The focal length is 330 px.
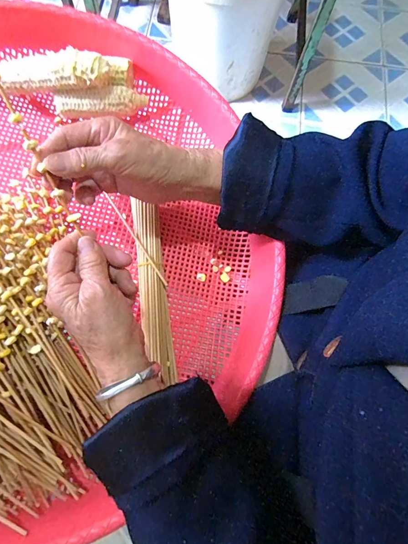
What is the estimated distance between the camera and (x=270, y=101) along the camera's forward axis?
93.4 centimetres

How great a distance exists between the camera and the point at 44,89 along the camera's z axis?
0.339m

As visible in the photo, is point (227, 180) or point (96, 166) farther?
point (227, 180)

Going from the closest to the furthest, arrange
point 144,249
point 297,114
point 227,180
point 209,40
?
point 227,180 < point 144,249 < point 209,40 < point 297,114

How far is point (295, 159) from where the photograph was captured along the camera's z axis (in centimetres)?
30.8

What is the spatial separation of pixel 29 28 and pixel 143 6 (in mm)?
860

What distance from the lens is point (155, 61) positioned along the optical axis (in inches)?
14.04

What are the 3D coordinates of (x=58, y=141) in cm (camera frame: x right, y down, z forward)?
(-11.5, -10.3, 24.8)

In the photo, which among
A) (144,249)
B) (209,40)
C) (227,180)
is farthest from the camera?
(209,40)

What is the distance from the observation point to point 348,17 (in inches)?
39.42

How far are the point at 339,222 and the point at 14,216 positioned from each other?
0.315 metres

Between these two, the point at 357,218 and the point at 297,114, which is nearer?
the point at 357,218

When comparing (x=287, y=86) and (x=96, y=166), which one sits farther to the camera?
(x=287, y=86)

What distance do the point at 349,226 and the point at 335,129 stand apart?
0.770 meters

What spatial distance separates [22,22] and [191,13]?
0.522 meters

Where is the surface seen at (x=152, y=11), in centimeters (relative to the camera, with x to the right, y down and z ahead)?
(-16.5, -83.5, 98.9)

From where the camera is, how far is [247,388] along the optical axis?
31.3 cm

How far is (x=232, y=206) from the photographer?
299 millimetres

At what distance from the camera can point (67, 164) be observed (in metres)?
0.244

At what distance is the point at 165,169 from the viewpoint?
10.51 inches

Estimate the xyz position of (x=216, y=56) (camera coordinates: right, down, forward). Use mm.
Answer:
(31, -536, 783)

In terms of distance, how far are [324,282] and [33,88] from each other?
363 mm

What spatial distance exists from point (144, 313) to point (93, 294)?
0.105 meters
